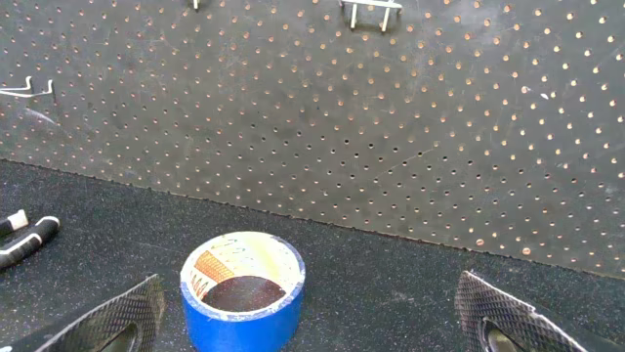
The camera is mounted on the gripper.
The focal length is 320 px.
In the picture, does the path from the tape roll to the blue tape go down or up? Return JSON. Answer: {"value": "down"}
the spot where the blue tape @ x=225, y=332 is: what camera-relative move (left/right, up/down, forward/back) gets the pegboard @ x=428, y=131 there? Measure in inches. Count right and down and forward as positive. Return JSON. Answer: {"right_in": -6.8, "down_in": 5.8, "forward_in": -4.5}
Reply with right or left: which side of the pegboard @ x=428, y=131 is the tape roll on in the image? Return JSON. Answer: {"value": "left"}
